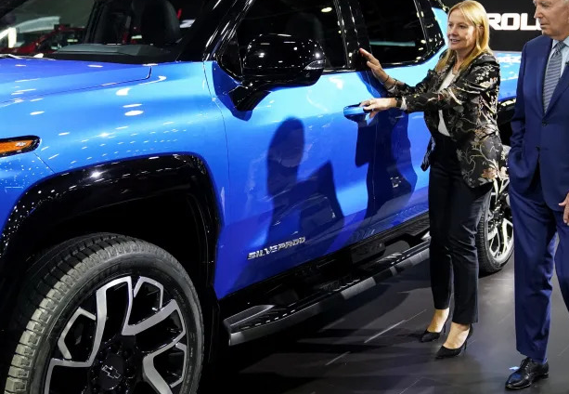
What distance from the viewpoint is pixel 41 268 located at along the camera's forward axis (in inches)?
88.3

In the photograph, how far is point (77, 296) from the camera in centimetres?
228

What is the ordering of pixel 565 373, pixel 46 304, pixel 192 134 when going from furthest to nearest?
pixel 565 373 > pixel 192 134 > pixel 46 304

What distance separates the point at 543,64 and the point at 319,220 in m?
1.12

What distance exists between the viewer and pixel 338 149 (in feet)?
11.0

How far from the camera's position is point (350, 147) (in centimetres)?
343

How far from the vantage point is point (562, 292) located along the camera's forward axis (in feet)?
11.6

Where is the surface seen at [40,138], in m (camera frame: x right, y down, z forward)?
(-0.67, -0.16, 2.19)

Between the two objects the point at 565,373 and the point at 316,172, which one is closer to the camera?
the point at 316,172

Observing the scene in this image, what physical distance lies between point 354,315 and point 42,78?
256cm

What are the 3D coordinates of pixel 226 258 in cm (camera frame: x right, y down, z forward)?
(-21, 22, 287)

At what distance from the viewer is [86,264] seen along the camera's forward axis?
7.54 ft

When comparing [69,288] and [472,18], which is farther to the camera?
[472,18]

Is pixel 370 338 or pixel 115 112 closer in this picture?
pixel 115 112

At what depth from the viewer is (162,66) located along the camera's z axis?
8.83ft

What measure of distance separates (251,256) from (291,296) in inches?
15.7

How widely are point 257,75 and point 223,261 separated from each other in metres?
0.66

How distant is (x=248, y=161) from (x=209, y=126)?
23cm

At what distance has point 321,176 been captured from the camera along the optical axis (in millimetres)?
3257

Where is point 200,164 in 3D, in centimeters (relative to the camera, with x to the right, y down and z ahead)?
(-27, -11, 264)

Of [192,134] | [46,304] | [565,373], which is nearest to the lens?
[46,304]

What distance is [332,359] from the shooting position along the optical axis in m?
3.86

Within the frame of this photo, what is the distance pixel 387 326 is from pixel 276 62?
202 cm
